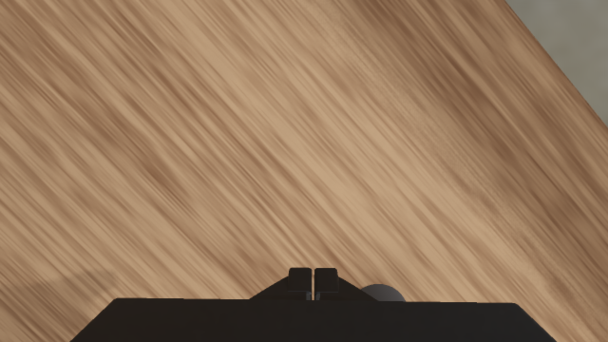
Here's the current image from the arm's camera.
> wrist view, how much up or down to line the jaws with the point at (44, 41), in cm? A rough figure will do.
up 11
> How far should I advance the hand so its fingertips are level with the point at (228, 183), in cm? A rough figure will do. Number only.
11
> Figure out the three-component gripper-frame offset to the point at (295, 156). (in cm) A rough figure will do.
left 1, up 3, forward 11
> In the wrist view, how should the gripper be shifted to sit in line with the point at (228, 183), in cm? A rough figure will do.
left 6, up 2
> If I wanted my jaws lined up with the point at (44, 41), how far would I slide sideways, in cm? A rough figure will do.
left 17
